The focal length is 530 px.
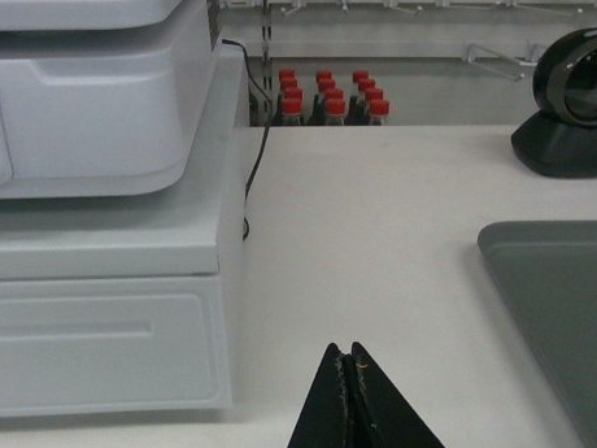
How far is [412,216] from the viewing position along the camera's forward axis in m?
0.47

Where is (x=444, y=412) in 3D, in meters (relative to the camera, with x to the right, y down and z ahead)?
(0.078, 0.101, 0.276)

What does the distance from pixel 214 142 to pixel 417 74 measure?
2.959ft

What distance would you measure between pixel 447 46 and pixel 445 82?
78 mm

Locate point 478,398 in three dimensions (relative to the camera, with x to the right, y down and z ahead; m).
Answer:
(0.099, 0.096, 0.284)

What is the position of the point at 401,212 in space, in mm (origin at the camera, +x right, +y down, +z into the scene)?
(92, -11, 472)

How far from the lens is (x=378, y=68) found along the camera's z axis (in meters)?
1.10

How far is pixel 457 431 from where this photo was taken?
0.27 metres

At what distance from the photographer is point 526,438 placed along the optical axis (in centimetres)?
26.0

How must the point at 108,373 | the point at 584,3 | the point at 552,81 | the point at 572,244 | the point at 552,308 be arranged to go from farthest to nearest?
1. the point at 584,3
2. the point at 552,81
3. the point at 572,244
4. the point at 552,308
5. the point at 108,373

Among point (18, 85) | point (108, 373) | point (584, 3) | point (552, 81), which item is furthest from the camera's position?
point (584, 3)

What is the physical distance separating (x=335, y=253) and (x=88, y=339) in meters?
0.22

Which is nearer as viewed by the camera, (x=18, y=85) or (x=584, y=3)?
(x=18, y=85)

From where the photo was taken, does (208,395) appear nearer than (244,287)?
Yes

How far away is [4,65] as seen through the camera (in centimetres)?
18.2

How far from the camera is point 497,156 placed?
0.59 metres

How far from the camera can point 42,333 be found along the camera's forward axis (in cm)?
22.2

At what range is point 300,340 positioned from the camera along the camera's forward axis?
0.32 meters

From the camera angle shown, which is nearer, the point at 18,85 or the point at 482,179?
the point at 18,85

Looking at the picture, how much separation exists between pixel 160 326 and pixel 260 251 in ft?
0.63

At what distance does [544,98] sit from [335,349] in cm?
51.2

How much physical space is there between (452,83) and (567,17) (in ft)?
0.81

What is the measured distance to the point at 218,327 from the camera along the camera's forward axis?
228 mm
